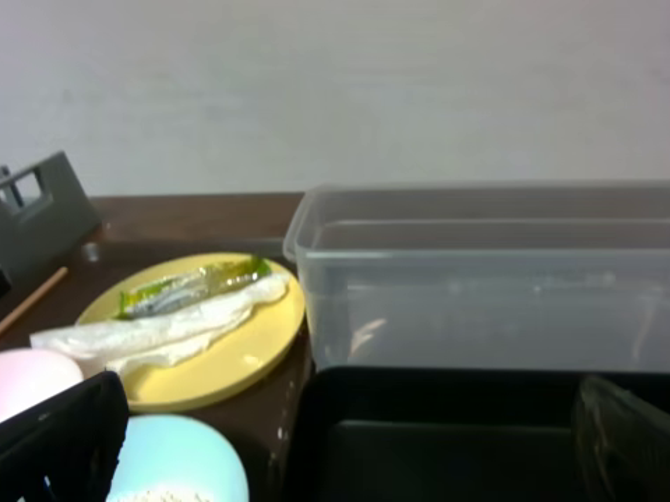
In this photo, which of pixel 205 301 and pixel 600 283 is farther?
pixel 205 301

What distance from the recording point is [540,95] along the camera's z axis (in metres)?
0.529

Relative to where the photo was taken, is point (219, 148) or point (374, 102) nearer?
point (374, 102)

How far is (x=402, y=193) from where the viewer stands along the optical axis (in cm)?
37.4

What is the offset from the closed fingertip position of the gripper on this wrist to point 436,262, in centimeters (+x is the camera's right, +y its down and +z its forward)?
(5.6, -2.8, 16.1)

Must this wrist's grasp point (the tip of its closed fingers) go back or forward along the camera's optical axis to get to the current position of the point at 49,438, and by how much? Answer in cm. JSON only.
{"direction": "back", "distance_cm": 1.9}

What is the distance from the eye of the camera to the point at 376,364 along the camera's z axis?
1.003ft

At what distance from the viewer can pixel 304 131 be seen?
1.922 feet

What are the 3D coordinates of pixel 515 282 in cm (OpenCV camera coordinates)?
(10.3, 1.8, 25.6)

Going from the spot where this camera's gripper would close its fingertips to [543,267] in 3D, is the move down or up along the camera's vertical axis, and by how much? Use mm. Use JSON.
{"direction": "up", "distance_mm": 26}

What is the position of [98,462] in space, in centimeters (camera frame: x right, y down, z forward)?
(-4.7, 4.2, 9.0)

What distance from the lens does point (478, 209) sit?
1.229 ft

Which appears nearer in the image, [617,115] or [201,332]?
[201,332]

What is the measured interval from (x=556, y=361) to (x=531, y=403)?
0.033 metres

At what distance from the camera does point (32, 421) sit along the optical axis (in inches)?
3.01

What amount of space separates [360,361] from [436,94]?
37.0cm

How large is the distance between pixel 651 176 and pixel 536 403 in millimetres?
438

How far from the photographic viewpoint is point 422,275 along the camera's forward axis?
0.263m

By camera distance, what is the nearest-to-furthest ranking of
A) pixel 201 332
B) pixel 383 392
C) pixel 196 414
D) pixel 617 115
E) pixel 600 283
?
1. pixel 600 283
2. pixel 383 392
3. pixel 196 414
4. pixel 201 332
5. pixel 617 115

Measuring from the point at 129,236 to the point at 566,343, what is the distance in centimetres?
47.9

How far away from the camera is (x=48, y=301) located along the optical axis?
0.435 meters

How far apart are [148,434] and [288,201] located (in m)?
0.409

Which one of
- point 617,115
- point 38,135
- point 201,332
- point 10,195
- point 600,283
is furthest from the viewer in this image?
point 38,135

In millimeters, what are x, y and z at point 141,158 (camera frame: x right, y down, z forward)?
(-267, -128, 629)

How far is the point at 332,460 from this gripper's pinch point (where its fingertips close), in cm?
19.8

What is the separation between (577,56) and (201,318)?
1.611 feet

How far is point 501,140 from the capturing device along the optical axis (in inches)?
22.08
